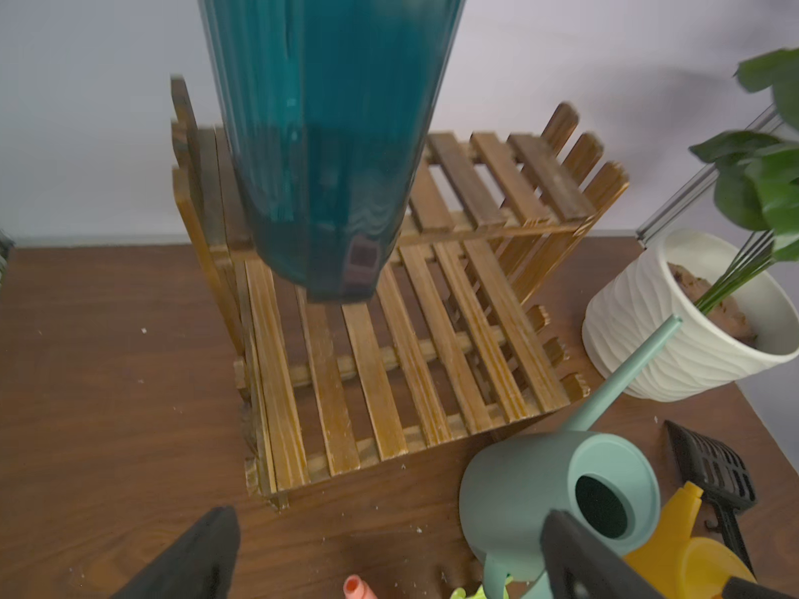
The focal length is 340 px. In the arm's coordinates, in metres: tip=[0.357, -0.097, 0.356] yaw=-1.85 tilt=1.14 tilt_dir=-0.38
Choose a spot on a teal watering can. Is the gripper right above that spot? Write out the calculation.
Teal watering can: pixel (577, 470)
Spot straight below the gripper: (322, 566)
Error right in the image ≈ 0.208 m
Error up in the image ≈ 0.059 m
Image right, in the arm's axes = (cos(yaw), sin(yaw)) = (cos(-1.85), sin(-1.85)) = (-0.276, -0.961)
Image up, in the arm's axes = (-sin(yaw), cos(yaw)) = (0.961, -0.276)
Move = error right · image right + error up · image up = 0.208 · (-0.276, -0.961) + 0.059 · (0.961, -0.276) = (-0.001, -0.216) m
New position = tip + move = (0.357, -0.097) + (-0.001, -0.216) = (0.356, -0.313) m
Distance to move = √((-0.001)² + (-0.216)²) = 0.216 m
Lined up (within 0.02 m)? 0.216 ≥ 0.02, so no
